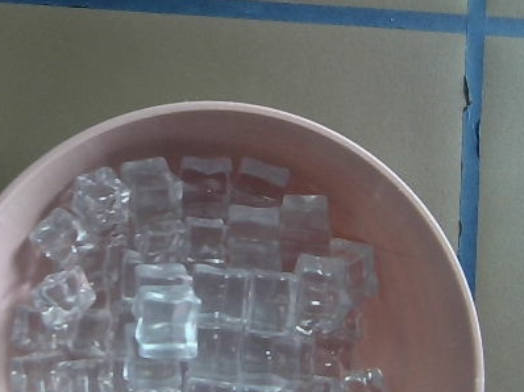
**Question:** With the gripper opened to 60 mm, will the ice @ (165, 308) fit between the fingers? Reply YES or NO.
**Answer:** YES

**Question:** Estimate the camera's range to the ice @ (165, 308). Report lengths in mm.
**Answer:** 279 mm

